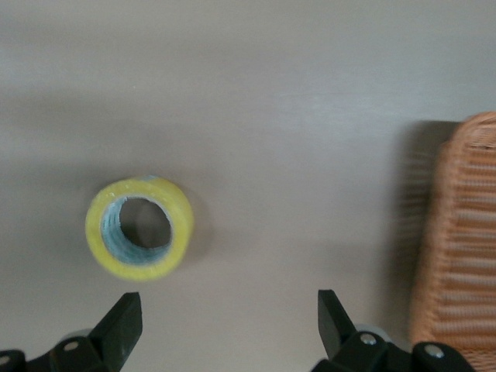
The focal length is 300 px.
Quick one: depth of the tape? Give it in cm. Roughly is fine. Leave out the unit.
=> 32
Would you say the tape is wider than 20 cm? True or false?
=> False.
